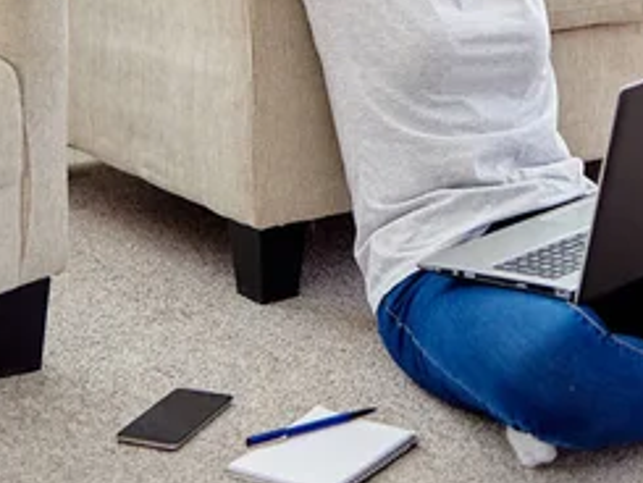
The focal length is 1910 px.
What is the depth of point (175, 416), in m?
2.13
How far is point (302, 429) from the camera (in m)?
2.10
